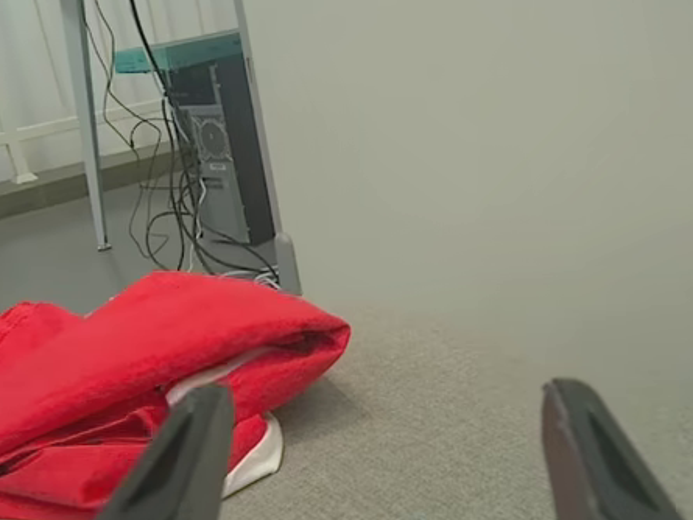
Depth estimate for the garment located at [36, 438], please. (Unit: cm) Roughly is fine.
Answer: 35 cm
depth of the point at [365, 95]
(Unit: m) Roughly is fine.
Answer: 0.94 m
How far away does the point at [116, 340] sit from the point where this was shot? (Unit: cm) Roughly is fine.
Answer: 39 cm
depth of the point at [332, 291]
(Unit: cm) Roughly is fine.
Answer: 113 cm
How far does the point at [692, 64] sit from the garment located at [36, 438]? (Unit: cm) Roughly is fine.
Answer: 54 cm
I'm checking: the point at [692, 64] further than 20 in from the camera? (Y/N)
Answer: Y
